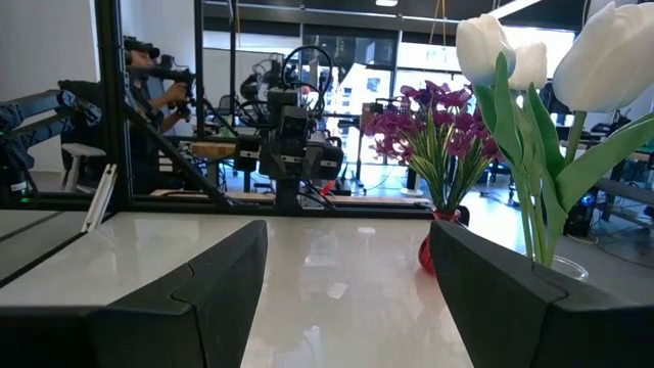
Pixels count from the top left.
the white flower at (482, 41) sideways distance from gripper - right by 93 millimeters
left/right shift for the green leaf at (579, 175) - right by 142 millimeters
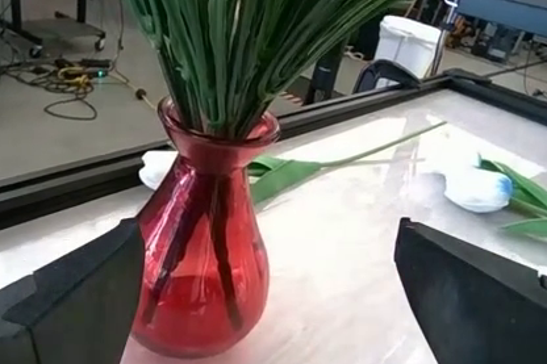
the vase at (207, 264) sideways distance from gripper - left by 20 millimeters
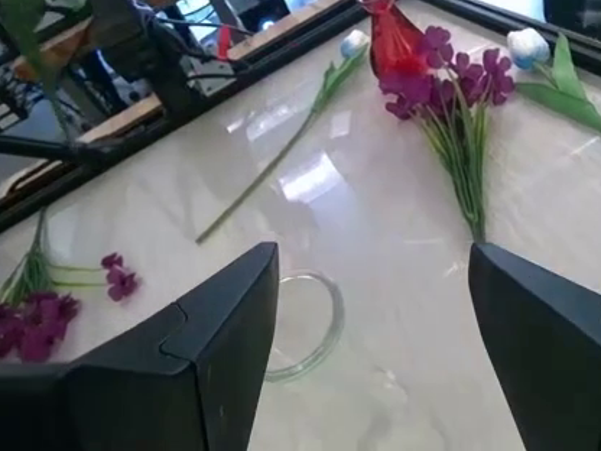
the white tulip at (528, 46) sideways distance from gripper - right by 162 millimeters
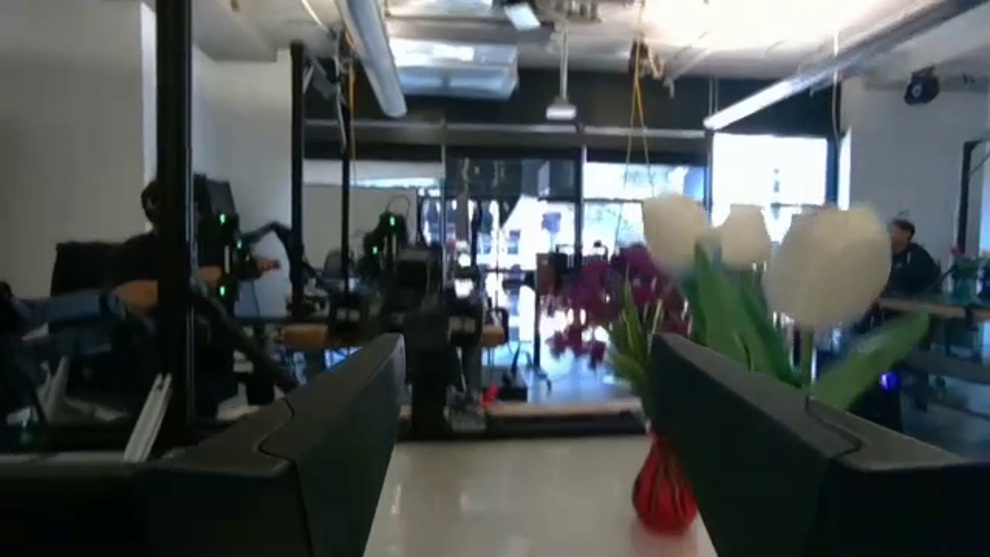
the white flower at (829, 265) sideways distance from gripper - right by 106 millimeters
